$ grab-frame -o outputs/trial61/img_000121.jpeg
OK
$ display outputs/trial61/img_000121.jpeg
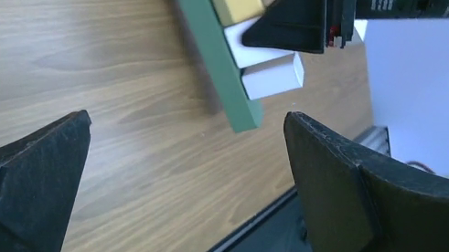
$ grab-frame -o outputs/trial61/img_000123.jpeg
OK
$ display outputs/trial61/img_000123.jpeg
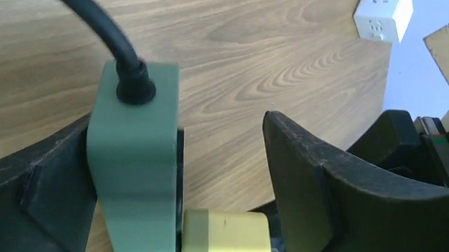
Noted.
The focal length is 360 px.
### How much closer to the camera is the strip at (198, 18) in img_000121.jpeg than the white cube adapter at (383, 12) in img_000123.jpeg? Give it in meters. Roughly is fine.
0.14 meters.

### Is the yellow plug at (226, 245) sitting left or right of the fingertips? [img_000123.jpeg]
Right.

